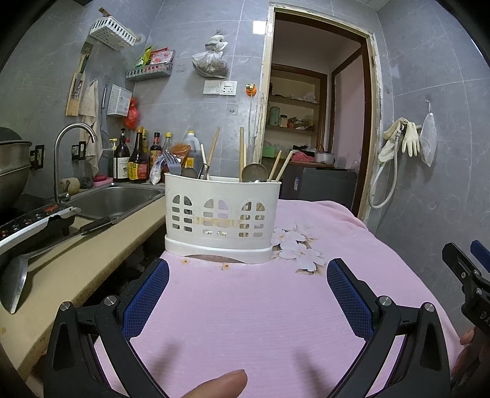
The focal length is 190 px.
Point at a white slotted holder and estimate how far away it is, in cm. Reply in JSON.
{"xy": [222, 214], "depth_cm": 26.9}
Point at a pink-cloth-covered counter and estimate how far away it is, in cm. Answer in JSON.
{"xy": [245, 306], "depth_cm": 19.7}
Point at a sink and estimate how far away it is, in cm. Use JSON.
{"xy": [119, 199], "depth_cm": 69.8}
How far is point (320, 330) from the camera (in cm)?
16.0
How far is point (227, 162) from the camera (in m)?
0.941
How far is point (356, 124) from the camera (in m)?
1.329
